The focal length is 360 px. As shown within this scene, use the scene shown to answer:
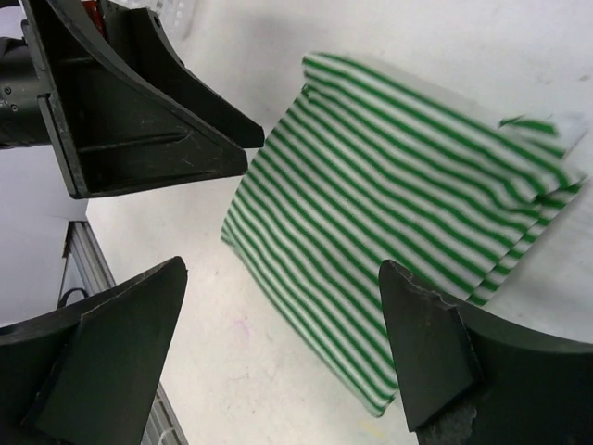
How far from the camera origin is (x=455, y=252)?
0.20 meters

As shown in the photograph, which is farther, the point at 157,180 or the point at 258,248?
the point at 258,248

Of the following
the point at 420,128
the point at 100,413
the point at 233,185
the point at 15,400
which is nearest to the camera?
the point at 15,400

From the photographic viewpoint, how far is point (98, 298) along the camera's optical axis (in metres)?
0.10

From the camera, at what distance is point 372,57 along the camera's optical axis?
265mm

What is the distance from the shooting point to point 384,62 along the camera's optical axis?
25.8 centimetres

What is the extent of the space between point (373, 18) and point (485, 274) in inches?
7.89

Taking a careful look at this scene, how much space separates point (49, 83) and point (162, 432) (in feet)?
1.56

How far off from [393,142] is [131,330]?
0.19m

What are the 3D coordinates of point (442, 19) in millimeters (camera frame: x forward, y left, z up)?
(229, -93, 133)

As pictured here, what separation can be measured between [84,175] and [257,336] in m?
0.23

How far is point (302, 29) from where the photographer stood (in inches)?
12.51

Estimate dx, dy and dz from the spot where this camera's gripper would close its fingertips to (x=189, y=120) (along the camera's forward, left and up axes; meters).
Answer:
(0.028, 0.046, 0.069)

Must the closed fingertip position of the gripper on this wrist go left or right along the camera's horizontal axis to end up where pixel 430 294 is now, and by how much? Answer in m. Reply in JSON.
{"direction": "right", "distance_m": 0.044}

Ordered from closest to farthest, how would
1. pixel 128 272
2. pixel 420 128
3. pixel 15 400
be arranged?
pixel 15 400 < pixel 420 128 < pixel 128 272

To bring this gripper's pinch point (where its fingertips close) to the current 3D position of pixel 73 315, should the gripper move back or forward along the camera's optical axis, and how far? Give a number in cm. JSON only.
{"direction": "back", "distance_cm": 6.4}

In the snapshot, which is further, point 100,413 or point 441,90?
point 441,90

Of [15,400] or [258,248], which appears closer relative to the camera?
[15,400]

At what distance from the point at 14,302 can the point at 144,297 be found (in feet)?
3.04

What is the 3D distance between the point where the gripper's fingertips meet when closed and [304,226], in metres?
0.12

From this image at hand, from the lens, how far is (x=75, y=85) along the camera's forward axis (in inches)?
6.63

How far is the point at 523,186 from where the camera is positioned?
18.4 cm

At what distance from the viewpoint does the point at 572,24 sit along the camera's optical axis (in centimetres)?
18.2

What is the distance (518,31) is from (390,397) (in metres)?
0.22

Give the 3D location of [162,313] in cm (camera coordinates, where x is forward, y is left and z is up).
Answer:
(12.5, 4.6, -3.0)

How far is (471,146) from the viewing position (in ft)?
0.67

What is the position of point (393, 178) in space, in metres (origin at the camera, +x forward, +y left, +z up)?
(0.234, -0.062, 0.032)
